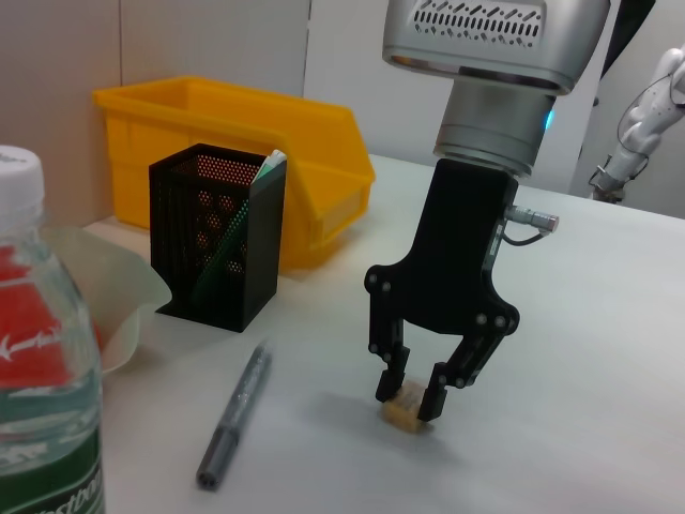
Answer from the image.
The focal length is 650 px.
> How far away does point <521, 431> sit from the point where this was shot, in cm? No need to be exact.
40 centimeters
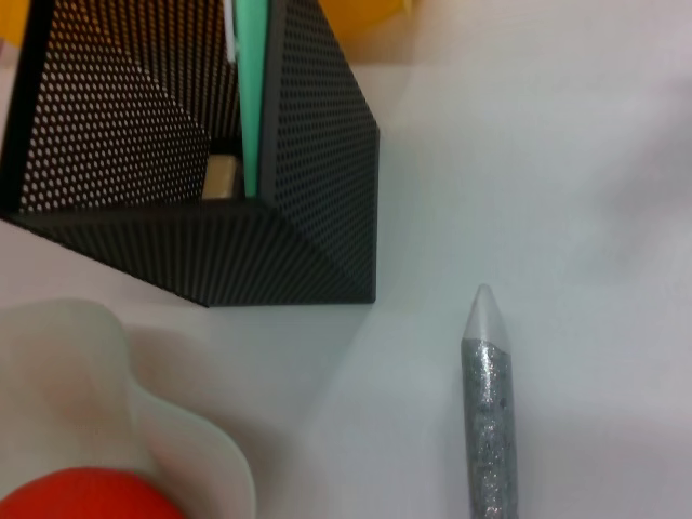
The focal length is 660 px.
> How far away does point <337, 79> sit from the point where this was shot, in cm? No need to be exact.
20 centimeters
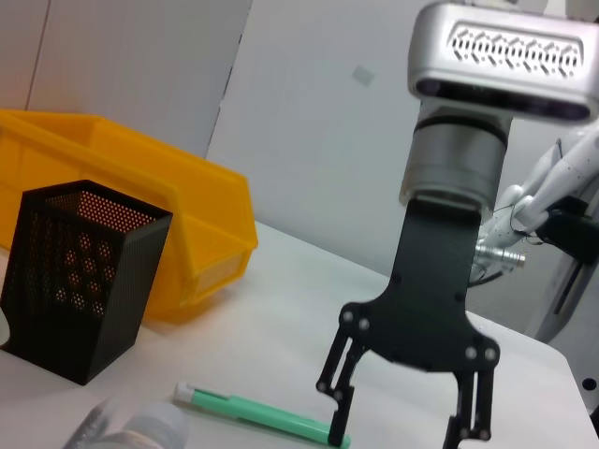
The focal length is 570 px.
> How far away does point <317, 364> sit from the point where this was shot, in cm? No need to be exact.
51 centimeters
